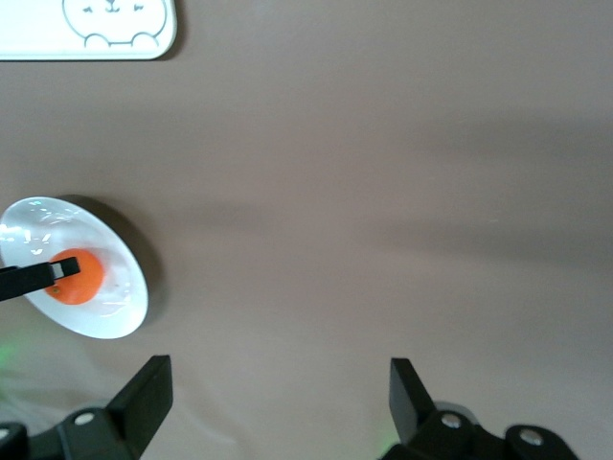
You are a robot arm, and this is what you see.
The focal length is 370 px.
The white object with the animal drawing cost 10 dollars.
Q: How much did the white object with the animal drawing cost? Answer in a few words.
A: 10 dollars
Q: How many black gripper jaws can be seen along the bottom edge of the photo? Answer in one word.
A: Two
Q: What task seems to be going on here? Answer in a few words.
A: Moving an orange item on or off a dish
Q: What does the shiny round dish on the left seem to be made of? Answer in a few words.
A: Glossy ceramic or plastic
Q: Depth reading at the surface at (420, 313)? Tell me briefly.
A: Roughly 43 cm from the viewpoint.
